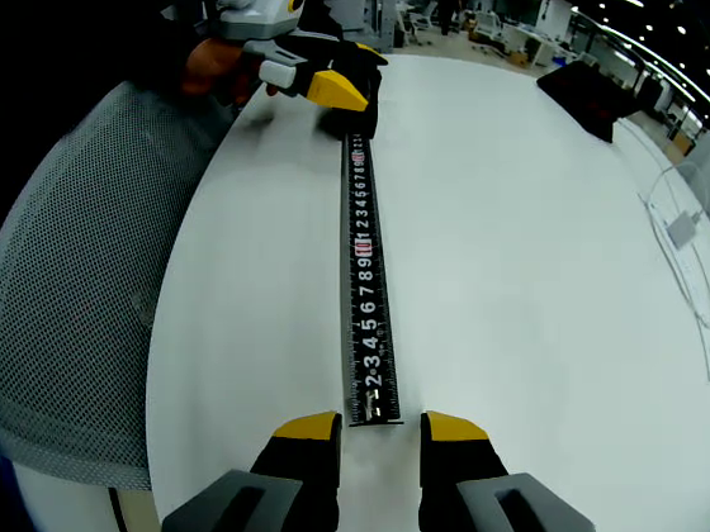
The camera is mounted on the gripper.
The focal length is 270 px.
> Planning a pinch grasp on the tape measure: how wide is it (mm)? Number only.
24
